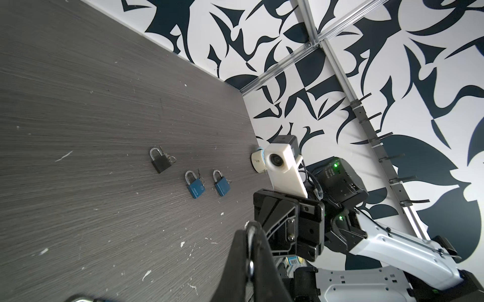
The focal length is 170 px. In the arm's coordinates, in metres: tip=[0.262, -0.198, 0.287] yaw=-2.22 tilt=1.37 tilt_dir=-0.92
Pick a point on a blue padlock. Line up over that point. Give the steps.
Blue padlock: at (195, 187)
Spot straight below the gripper: (72, 287)
Offset right in the picture ≈ 0.132 m
Offset up in the picture ≈ 0.188 m
Picture right, in the arm's axes = (cos(yaw), sin(yaw)) = (cos(-2.22), sin(-2.22)) = (-0.605, -0.797)
Picture up, in the arm's axes = (-sin(yaw), cos(yaw)) = (0.797, -0.605)
Move = offset right × picture right + offset up × picture up = 0.132 × (-0.605, -0.797) + 0.188 × (0.797, -0.605) = (0.070, -0.219) m
New position = tip + move = (0.262, -0.198) + (0.070, -0.219) = (0.332, -0.417) m
Distance to move = √(0.070² + (-0.219)²) = 0.230 m
Lined up to begin with (within 0.02 m)? 0.230 ≥ 0.02, so no
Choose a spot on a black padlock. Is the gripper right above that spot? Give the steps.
Black padlock: at (162, 162)
Spot straight below the gripper: (72, 287)
Offset right in the picture ≈ 0.038 m
Offset up in the picture ≈ 0.200 m
Picture right, in the arm's axes = (cos(yaw), sin(yaw)) = (cos(-2.22), sin(-2.22)) = (-0.605, -0.797)
Picture up, in the arm's axes = (-sin(yaw), cos(yaw)) = (0.797, -0.605)
Move = offset right × picture right + offset up × picture up = 0.038 × (-0.605, -0.797) + 0.200 × (0.797, -0.605) = (0.136, -0.151) m
New position = tip + move = (0.262, -0.198) + (0.136, -0.151) = (0.398, -0.349) m
Distance to move = √(0.136² + (-0.151)²) = 0.203 m
Lined up (within 0.02 m)? 0.203 ≥ 0.02, so no
